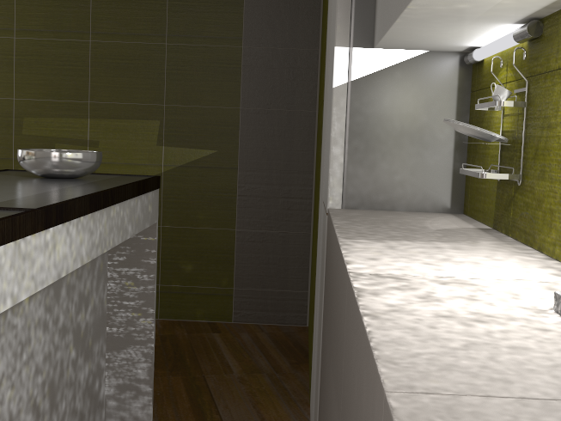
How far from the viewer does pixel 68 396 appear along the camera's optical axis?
2777 millimetres

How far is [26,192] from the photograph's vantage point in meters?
2.23

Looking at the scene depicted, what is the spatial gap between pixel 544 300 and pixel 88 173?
205 centimetres

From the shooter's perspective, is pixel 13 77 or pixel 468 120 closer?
pixel 468 120

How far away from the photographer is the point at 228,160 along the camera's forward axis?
5.25 meters

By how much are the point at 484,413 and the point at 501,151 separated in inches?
60.7

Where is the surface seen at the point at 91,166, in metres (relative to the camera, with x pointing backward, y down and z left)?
(-2.85, -0.17, 0.71)

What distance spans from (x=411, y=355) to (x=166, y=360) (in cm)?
371

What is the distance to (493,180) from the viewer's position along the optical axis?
2204mm

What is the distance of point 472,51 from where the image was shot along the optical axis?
2.40 m

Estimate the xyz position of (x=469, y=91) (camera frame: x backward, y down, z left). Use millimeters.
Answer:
(-2559, -401, -638)

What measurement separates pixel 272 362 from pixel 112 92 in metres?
2.16

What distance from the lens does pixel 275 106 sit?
5201 mm

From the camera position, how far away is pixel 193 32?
17.0 ft

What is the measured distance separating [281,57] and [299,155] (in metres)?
0.68

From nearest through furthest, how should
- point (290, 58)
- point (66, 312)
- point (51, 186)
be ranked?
point (51, 186)
point (66, 312)
point (290, 58)

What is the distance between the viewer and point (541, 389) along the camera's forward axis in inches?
30.3

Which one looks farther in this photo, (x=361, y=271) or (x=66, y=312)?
(x=66, y=312)

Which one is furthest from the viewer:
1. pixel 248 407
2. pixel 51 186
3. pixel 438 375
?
pixel 248 407

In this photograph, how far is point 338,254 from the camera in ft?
5.70

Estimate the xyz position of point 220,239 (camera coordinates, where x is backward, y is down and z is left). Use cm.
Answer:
(-530, 20, 42)

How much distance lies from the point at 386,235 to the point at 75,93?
3804 millimetres

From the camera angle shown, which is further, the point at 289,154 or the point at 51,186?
the point at 289,154
